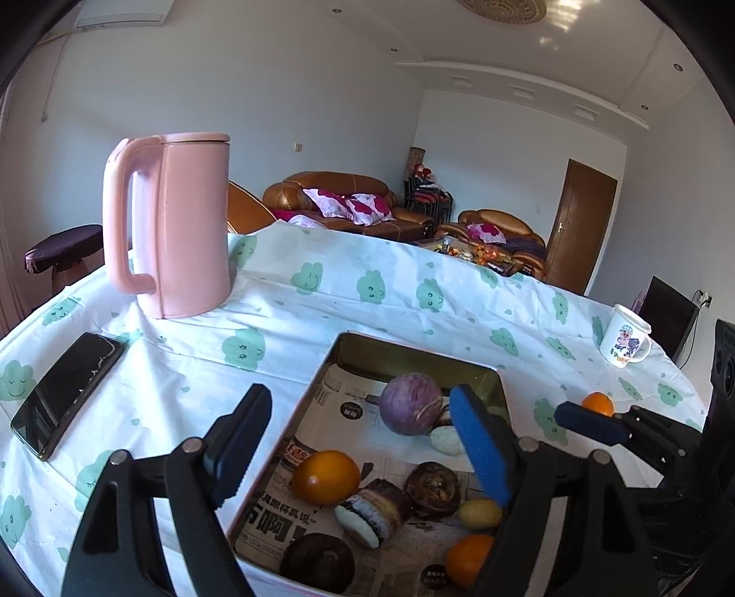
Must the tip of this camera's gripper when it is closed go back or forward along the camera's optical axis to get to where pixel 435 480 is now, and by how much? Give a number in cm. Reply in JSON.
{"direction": "forward", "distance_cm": 2.1}

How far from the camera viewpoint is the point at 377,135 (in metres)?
3.409

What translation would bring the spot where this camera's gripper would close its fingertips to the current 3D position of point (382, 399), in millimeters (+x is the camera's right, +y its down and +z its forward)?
(17, 27, 66)

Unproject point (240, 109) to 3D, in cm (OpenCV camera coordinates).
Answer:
(-105.2, -180.8, 182.4)

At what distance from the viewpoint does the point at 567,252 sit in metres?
3.369

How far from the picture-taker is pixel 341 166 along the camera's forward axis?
10.312 ft

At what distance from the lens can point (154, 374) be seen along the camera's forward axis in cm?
19.7

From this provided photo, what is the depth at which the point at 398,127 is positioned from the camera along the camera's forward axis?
144.76 inches

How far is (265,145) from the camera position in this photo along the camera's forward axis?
2.228 m

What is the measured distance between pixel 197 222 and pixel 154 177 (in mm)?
77

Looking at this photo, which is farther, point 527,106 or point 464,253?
point 527,106

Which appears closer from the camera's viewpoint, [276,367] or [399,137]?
[276,367]

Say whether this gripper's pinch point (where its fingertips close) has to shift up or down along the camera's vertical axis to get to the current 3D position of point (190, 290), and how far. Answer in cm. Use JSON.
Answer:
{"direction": "up", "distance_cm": 6.2}

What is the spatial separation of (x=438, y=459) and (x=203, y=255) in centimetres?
32.0

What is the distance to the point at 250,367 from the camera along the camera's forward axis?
0.241 meters

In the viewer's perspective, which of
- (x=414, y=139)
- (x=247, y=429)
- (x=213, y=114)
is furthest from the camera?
(x=414, y=139)

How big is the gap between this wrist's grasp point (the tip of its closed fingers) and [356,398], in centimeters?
11.2

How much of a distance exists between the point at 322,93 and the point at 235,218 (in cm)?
243.2

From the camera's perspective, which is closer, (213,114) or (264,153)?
(213,114)

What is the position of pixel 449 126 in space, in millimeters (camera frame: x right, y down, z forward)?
(1508, -3144, 3747)

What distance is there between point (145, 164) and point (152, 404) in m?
0.224

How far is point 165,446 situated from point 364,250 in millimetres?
387

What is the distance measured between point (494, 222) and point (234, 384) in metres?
4.147

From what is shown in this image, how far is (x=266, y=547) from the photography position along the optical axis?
0.352 feet

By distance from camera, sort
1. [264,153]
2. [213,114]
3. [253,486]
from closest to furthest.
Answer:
[253,486] → [213,114] → [264,153]

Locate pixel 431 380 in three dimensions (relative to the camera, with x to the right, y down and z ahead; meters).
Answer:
(0.053, 0.049, 0.199)

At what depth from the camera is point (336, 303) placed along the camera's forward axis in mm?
382
